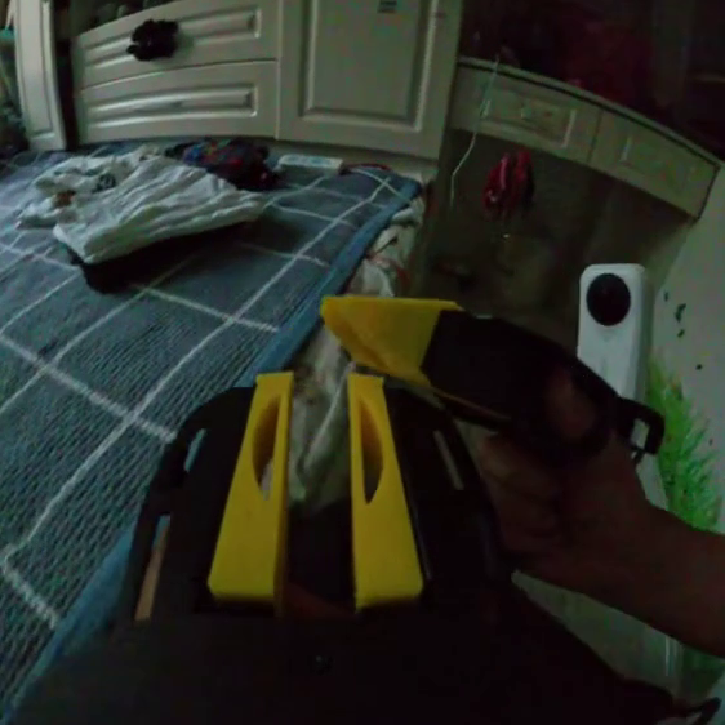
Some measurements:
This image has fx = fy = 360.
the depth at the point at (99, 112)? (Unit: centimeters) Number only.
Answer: 121
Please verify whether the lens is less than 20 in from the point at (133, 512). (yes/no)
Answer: Yes
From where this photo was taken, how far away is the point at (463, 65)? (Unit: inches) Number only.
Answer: 37
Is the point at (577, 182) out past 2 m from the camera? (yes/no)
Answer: No
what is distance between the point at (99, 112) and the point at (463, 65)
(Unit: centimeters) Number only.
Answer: 162
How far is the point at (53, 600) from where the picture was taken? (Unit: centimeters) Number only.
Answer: 20
